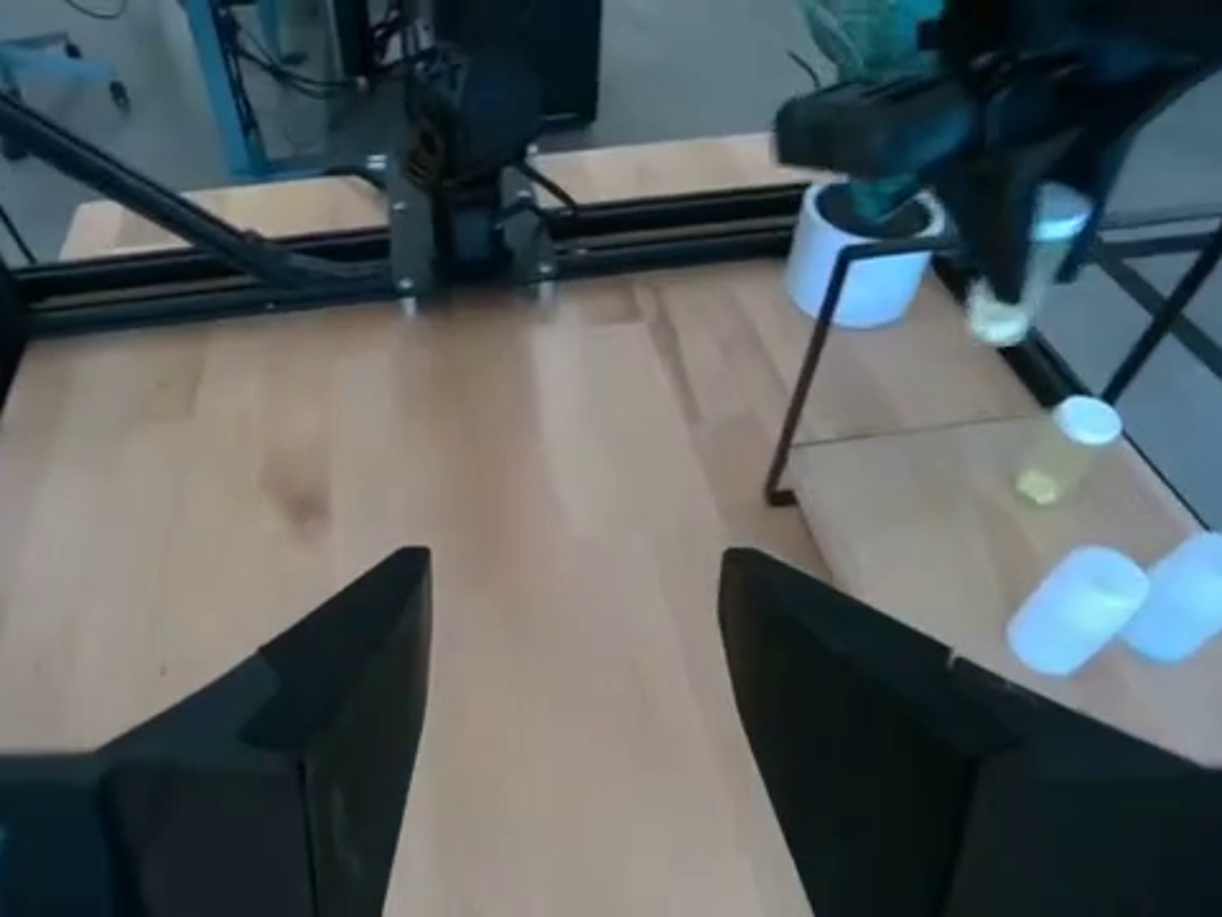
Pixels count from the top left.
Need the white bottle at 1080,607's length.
6.5 centimetres
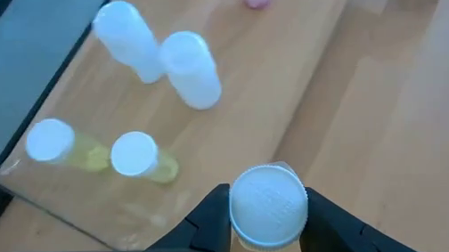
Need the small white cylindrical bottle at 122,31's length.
6.6 centimetres
